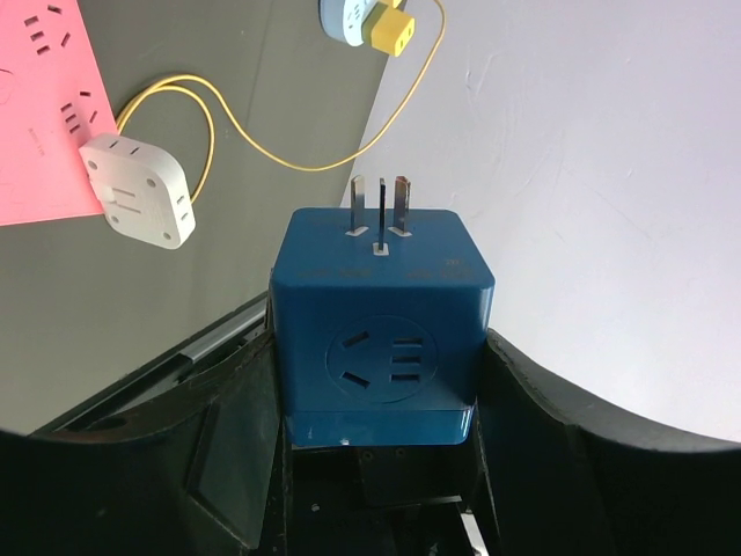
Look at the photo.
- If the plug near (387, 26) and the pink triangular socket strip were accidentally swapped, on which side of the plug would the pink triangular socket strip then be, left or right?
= right
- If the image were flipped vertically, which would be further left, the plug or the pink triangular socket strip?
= the pink triangular socket strip
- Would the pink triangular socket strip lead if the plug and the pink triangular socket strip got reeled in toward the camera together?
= yes
